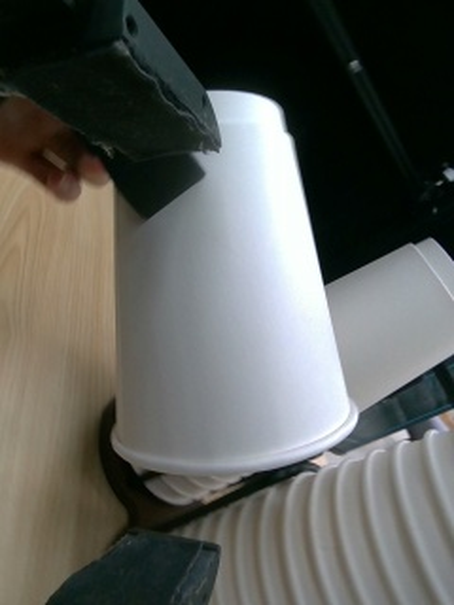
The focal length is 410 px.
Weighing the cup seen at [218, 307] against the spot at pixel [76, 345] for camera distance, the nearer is the cup seen at [218, 307].
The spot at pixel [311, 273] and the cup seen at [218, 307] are 3.5 centimetres apart.
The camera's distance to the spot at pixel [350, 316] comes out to 22.4 centimetres.
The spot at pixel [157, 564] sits 8.0 centimetres from the camera.
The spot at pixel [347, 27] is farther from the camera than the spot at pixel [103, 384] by 69.9 centimetres.
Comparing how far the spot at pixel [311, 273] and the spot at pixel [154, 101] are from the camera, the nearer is the spot at pixel [154, 101].
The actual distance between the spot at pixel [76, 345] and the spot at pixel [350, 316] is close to 20.8 centimetres.
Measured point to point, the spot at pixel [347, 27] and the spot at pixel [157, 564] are 122.8 centimetres apart.
